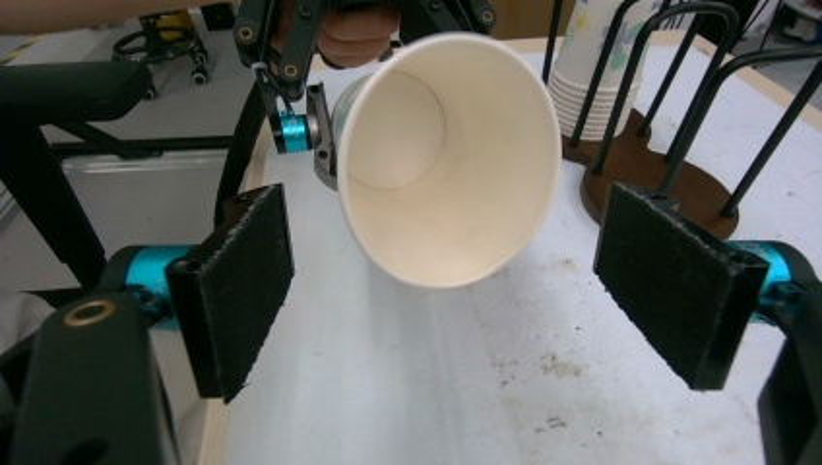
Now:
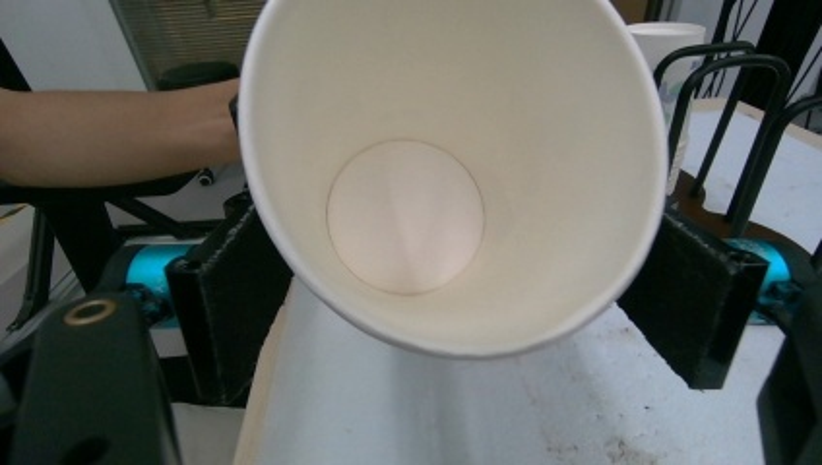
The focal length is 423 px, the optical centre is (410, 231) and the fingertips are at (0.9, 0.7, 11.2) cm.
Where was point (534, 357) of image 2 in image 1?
[484, 286]
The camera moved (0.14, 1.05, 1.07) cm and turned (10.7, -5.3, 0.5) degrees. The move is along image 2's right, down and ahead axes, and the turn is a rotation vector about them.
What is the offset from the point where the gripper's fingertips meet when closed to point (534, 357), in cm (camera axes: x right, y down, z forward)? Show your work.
Match in image 1: (484, 286)
Lens distortion: small, but the parallax is too slight for a reliable depth
Depth ≈ 23.9 cm
Right of the camera = (x − centre x) × depth ÷ focal length = (534 − 410) × 23.9 ÷ 423 = 7.0 cm
Down from the camera = (y − centre y) × depth ÷ focal length = (357 − 231) × 23.9 ÷ 423 = 7.1 cm
Offset = (right, down, depth) − fingertips = (7.0, 7.1, 23.9) − (0.9, 0.7, 11.2) = (6.1, 6.4, 12.7) cm
Between the fingers? no
